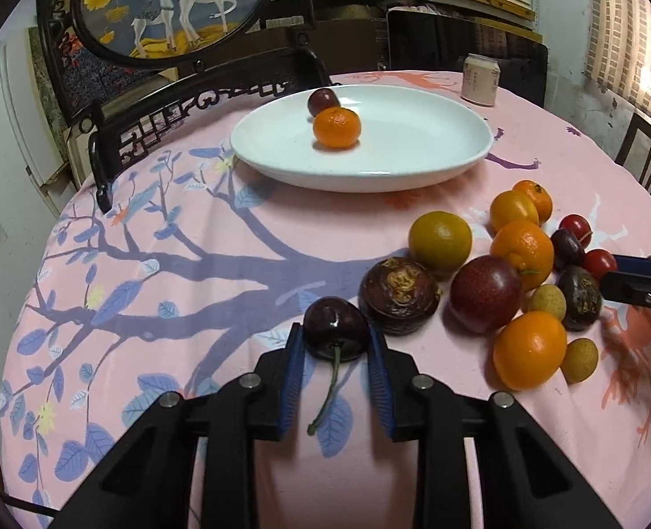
- measured depth of point <291, 389>: 0.088 metres
- how much farther point <348, 156> is than point <243, 336>: 0.096 metres
- point <268, 445> range from camera: 0.098 metres
- far object point <268, 207> vs point <269, 61>: Point <269, 61>
